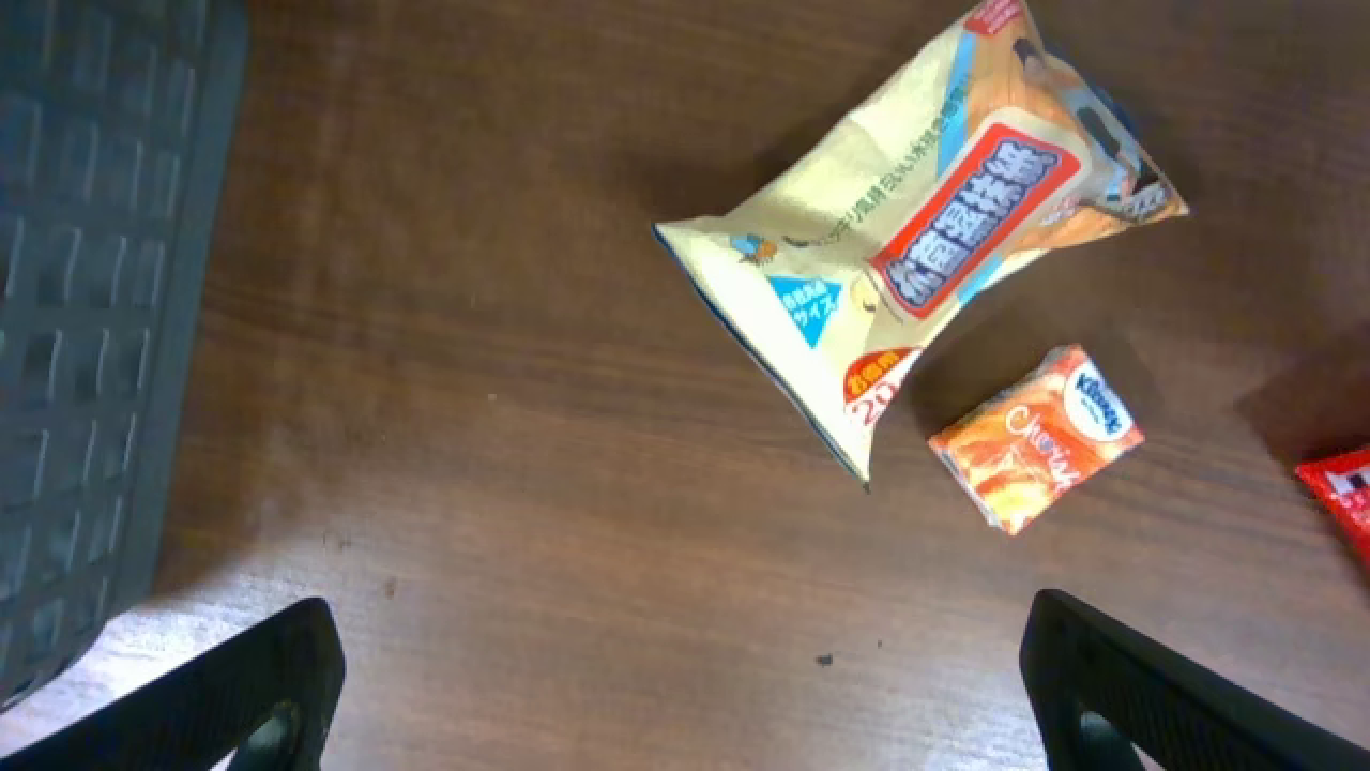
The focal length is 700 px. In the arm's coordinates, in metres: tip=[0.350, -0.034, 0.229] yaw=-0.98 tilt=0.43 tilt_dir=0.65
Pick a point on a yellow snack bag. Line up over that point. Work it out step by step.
Yellow snack bag: at (981, 170)
Where the gripper would land: (697, 443)
Gap right in the picture ≈ 0.114 m
Gap up in the picture ≈ 0.118 m
Picture right, in the arm's axes = (cos(yaw), sin(yaw)) = (cos(-0.98), sin(-0.98)) = (0.557, -0.830)
Picture up, in the arm's axes = (-sin(yaw), cos(yaw)) = (0.830, 0.557)
Move = gap right × picture right + gap up × picture up = 0.114 × (0.557, -0.830) + 0.118 × (0.830, 0.557) = (0.161, -0.029) m
Target = tip + move = (0.350, -0.034) + (0.161, -0.029) = (0.511, -0.063) m
Distance to move = √(0.161² + (-0.029)²) = 0.164 m
Lined up before moving (within 0.02 m)? 0.164 ≥ 0.02, so no
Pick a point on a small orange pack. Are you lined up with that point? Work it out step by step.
Small orange pack: at (1054, 429)
Where the gripper would land: (697, 443)
Gap right in the picture ≈ 0.153 m
Gap up in the picture ≈ 0.011 m
Picture right, in the arm's axes = (cos(yaw), sin(yaw)) = (cos(-0.98), sin(-0.98)) = (0.557, -0.830)
Picture up, in the arm's axes = (-sin(yaw), cos(yaw)) = (0.830, 0.557)
Move = gap right × picture right + gap up × picture up = 0.153 × (0.557, -0.830) + 0.011 × (0.830, 0.557) = (0.094, -0.121) m
Target = tip + move = (0.350, -0.034) + (0.094, -0.121) = (0.444, -0.155) m
Distance to move = √(0.094² + (-0.121)²) = 0.153 m
Lined up (within 0.02 m)? 0.153 ≥ 0.02, so no
